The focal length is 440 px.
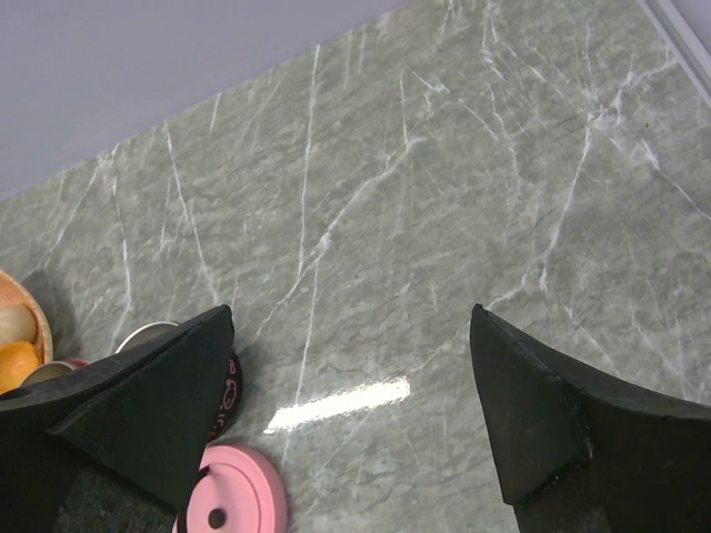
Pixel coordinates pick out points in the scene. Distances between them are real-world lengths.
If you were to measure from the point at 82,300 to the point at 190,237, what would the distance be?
17.4 cm

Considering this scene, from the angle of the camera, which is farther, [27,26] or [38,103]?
[38,103]

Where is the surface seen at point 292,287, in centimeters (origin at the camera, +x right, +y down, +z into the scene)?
(-7.4, 2.4, 45.7)

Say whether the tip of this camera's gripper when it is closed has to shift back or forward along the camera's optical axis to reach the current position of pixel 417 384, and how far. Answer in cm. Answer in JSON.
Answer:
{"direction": "forward", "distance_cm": 23.3}

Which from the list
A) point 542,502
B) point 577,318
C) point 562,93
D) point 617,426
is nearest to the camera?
point 617,426

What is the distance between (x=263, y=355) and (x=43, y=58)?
436mm

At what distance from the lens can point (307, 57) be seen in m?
0.56

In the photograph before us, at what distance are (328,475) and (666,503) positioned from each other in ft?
1.22

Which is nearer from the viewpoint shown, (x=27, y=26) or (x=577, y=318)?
(x=577, y=318)

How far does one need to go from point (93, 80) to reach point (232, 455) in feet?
1.59

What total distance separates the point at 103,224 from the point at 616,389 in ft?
2.14

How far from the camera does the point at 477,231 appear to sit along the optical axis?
407 mm

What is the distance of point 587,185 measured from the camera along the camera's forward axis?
1.265 feet

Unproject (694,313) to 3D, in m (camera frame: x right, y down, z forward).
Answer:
(0.251, 0.038, 0.328)

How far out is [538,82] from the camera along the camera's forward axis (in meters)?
0.43

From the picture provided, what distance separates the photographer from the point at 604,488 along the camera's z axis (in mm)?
66

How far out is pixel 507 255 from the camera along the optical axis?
391 mm

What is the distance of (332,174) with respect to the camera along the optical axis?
484 millimetres

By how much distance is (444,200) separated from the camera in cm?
42.8

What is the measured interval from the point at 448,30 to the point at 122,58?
1.277 ft

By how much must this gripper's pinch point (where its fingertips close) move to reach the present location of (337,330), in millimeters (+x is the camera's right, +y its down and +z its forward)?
(-21, 46, 275)

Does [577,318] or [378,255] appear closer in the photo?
[577,318]

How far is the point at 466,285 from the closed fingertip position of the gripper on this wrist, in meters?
0.26

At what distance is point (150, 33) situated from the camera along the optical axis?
1.654 feet

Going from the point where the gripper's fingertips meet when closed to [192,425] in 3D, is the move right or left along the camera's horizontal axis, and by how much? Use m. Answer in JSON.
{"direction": "left", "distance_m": 0.040}

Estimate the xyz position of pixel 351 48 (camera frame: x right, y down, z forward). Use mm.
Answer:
(-15, -265, 533)

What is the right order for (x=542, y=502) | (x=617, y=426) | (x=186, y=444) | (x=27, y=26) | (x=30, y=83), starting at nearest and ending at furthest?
1. (x=617, y=426)
2. (x=542, y=502)
3. (x=186, y=444)
4. (x=27, y=26)
5. (x=30, y=83)
